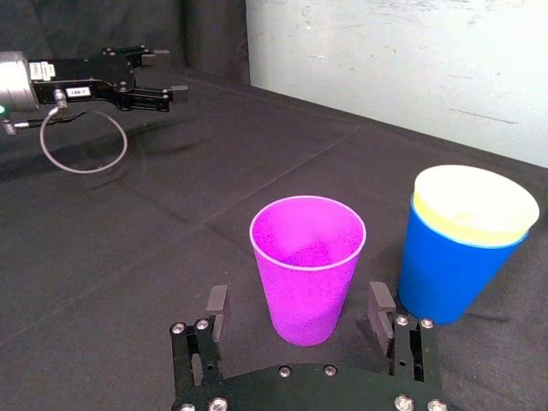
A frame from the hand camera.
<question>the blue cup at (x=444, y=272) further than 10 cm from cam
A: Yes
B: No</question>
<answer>A</answer>
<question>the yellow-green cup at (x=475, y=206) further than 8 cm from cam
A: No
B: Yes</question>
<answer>B</answer>
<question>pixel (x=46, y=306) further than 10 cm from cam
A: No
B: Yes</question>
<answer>B</answer>
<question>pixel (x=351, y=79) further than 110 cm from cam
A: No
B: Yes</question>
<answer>A</answer>
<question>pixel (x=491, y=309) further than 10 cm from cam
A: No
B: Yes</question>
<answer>B</answer>
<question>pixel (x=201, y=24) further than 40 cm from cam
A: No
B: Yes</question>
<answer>B</answer>
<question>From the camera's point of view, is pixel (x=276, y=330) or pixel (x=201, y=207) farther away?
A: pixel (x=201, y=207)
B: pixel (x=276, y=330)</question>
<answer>A</answer>
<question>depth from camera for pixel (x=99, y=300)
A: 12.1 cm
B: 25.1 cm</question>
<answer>B</answer>
